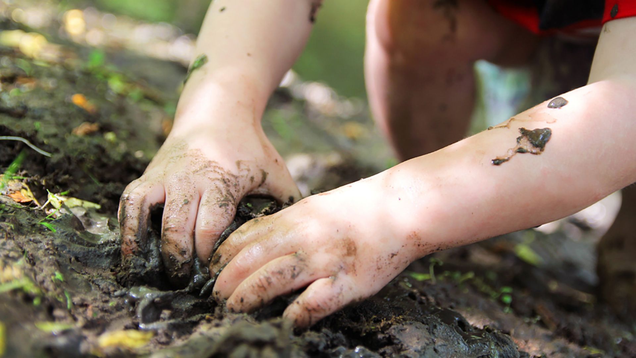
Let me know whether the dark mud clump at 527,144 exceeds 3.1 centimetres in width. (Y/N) N
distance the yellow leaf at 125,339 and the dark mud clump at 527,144 19.6 centimetres
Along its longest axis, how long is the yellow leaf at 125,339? 2.3 centimetres
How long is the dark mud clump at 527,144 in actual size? 3.1 centimetres
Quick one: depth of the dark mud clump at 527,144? 26.1 centimetres
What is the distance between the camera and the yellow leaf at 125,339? 22.6 centimetres
